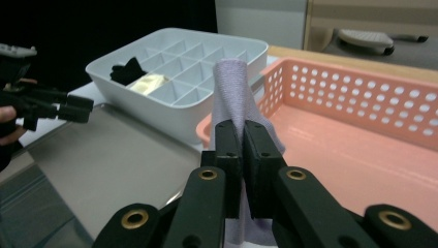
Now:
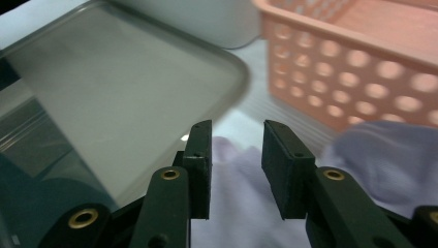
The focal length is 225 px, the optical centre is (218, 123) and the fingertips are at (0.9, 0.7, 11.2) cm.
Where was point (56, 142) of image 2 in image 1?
[55, 204]
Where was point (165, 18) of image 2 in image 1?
[149, 121]
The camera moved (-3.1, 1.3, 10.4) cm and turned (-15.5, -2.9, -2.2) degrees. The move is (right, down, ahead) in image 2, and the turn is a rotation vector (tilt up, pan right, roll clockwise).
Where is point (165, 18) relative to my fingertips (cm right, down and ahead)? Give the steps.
Same point in image 1: (149, 121)
Lens distortion: small
Without the rotation = (149, 121) rotated by (15.5, 2.9, 2.2) degrees = (160, 56)
Parallax in y = 56 − 18 = 38 px
Pixels from centre = 56 − 123 = -67 px
Depth = (focal length × move down − pixels from centre × move ahead) ÷ parallax = (225 × 1.3 − (-67) × 10.4) ÷ 38 = (292.5 − (-696.8)) ÷ 38 = 989.3 ÷ 38 = 26.0 cm
Right of the camera ≈ -6.1 cm
Down from the camera ≈ -12.3 cm
Offset = (right, down, depth) − fingertips = (-6.1, -12.3, 26.0) − (0.9, 0.7, 11.2) = (-7.0, -13.0, 14.8) cm
If I closed now, would that point be between the fingertips? no
